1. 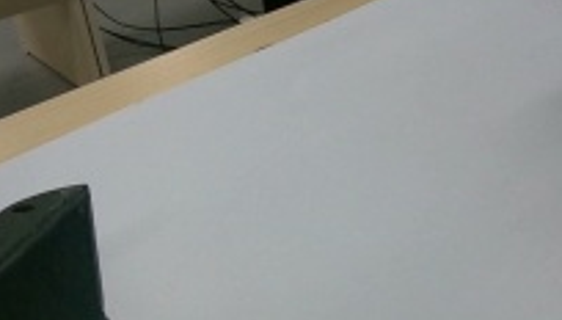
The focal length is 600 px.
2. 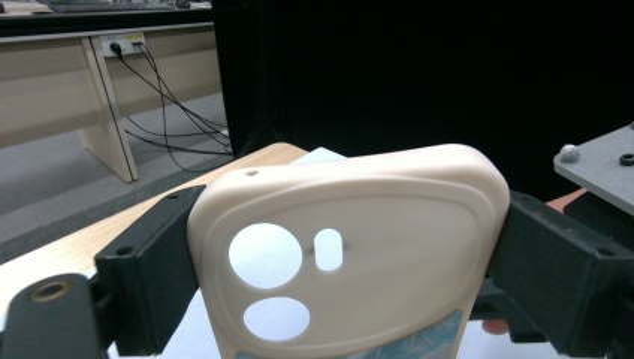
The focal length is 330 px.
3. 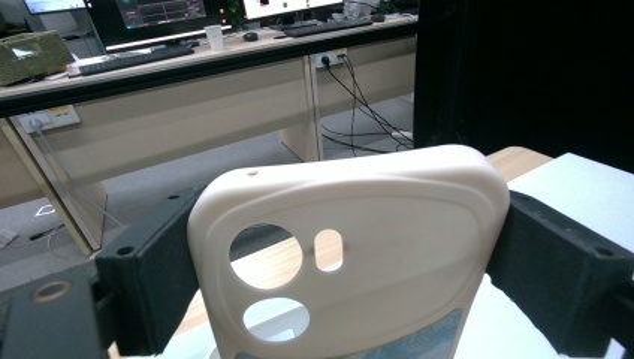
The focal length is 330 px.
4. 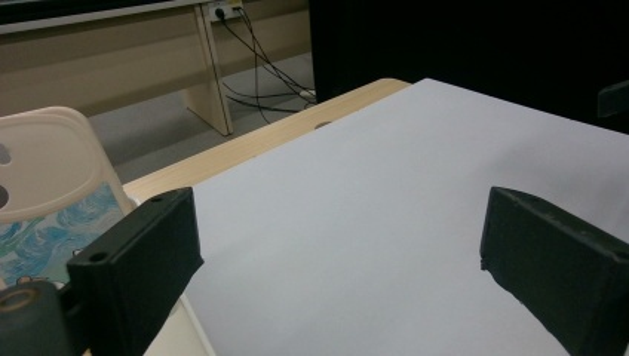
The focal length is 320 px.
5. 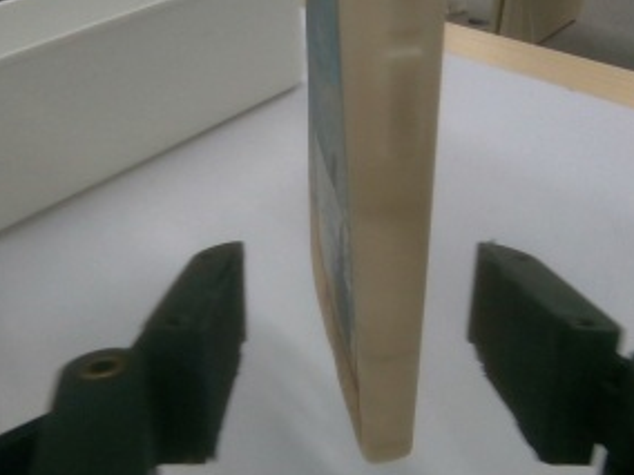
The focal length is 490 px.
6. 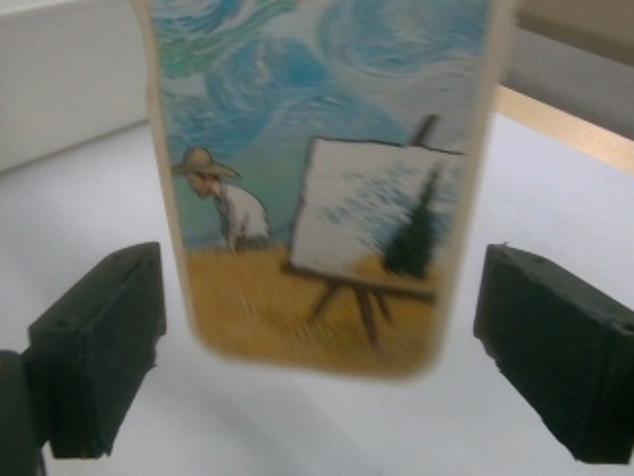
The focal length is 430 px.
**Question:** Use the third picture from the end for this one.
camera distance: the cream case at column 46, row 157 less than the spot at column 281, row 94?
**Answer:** Yes.

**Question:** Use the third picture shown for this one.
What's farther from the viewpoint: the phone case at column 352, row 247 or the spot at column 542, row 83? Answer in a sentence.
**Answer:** The spot at column 542, row 83 sits farther back.

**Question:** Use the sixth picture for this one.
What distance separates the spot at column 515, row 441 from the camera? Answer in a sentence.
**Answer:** It's about 189 mm away.

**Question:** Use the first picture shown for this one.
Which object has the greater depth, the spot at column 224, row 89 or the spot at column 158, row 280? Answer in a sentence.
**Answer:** It would be the spot at column 224, row 89.

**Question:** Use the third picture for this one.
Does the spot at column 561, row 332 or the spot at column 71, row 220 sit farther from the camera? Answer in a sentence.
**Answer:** The spot at column 71, row 220 is more distant.

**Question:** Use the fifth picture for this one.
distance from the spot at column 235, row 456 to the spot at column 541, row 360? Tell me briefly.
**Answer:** About 144 mm apart.

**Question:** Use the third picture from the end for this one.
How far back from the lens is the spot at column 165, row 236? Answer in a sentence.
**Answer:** That's 77 mm.

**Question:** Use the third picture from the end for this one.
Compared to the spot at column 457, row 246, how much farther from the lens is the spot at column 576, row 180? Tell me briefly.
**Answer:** Close to 66 mm.

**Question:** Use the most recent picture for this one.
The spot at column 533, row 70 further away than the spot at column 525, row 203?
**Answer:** Yes.

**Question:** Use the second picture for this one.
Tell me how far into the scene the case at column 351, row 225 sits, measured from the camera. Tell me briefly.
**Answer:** 81 mm from the camera.

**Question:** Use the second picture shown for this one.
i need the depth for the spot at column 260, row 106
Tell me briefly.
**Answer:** 1379 mm, roughly.

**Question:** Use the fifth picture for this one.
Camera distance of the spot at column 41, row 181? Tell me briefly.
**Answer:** Somewhere near 290 mm.

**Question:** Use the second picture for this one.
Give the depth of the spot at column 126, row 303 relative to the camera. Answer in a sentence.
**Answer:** I'd estimate 65 mm.

